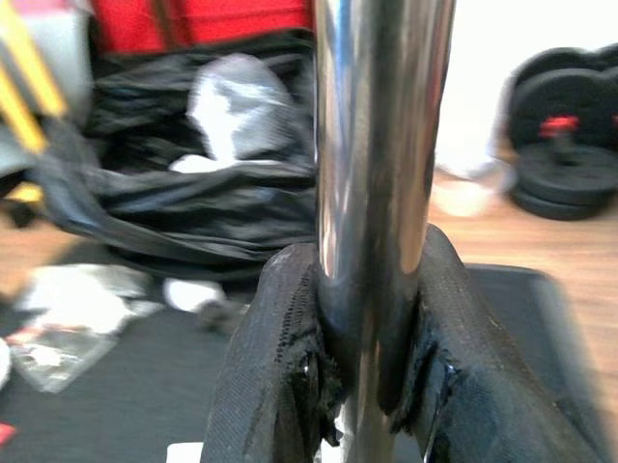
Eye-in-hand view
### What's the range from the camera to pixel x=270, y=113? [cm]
69.7

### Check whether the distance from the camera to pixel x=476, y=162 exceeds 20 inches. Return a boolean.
true

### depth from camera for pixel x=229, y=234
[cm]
60.8

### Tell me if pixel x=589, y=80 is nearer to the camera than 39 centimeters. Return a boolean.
false

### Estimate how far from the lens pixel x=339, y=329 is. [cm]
6.6

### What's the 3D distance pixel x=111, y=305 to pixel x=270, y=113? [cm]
42.2

